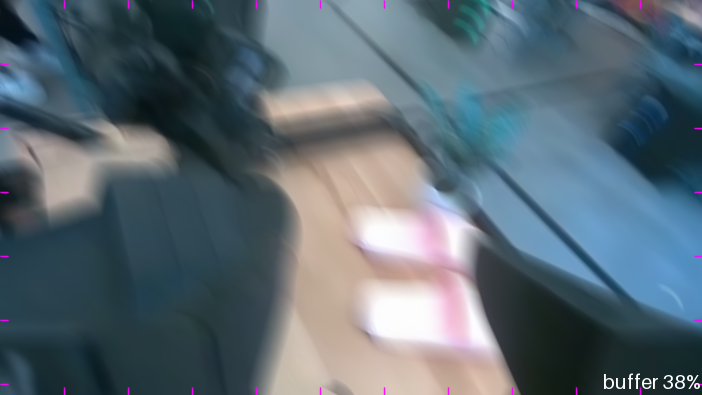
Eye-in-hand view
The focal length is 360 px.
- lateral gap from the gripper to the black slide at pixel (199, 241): 10.3 centimetres left
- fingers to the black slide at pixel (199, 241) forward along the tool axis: 9.7 centimetres
